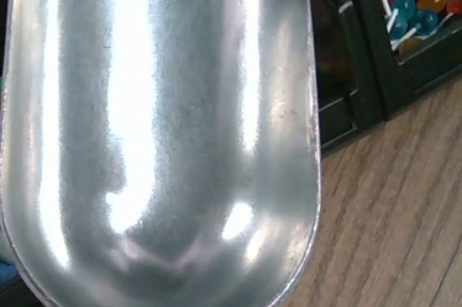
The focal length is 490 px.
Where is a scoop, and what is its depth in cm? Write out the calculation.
Position in the image: (158, 127)
Edge pixels: (0, 212), (318, 212)
Span in pixels = 318 - 0 = 318 px
Physical span ≈ 7.0 cm
Distance from the camera = focal length · physical span / span in pixels = 490 · 7.0 / 318 = 10.8 cm
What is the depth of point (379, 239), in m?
0.25
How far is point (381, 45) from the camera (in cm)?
22.0
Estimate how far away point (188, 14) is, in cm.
12.1
